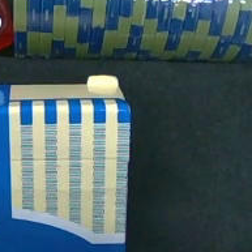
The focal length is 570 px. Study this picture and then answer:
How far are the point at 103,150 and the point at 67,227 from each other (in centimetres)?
1.9

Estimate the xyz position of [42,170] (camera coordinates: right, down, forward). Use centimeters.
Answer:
(-1.7, 0.9, 11.3)

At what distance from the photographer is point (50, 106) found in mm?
108

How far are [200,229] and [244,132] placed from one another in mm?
29

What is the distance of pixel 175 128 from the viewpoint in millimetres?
161

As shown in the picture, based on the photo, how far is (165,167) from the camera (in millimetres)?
160

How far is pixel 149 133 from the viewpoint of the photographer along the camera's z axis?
160 millimetres

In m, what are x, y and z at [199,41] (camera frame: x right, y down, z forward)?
(0.018, -0.022, 0.154)

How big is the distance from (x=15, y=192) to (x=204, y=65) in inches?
2.85

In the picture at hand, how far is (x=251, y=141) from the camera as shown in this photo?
165 mm

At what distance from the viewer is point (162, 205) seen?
16.0cm

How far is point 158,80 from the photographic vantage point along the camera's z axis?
0.16 meters

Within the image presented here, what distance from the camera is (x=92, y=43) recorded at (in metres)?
0.15

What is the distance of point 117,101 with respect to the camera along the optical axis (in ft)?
0.37

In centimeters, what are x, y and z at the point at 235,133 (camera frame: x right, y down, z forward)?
(2.9, 0.2, 16.4)
